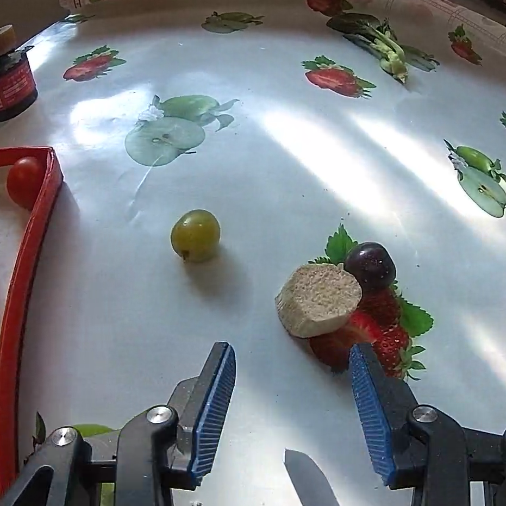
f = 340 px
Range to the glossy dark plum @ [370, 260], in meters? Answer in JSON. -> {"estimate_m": 0.170}
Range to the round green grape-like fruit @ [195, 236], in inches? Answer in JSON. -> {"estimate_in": 6.4}
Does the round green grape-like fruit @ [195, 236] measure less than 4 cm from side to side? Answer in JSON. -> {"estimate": true}
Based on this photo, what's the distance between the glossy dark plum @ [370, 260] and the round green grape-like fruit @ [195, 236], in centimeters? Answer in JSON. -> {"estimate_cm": 9.0}
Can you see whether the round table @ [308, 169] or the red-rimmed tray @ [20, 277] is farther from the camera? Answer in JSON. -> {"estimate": "round table"}
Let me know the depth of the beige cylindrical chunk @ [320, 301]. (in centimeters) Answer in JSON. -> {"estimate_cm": 14.8}
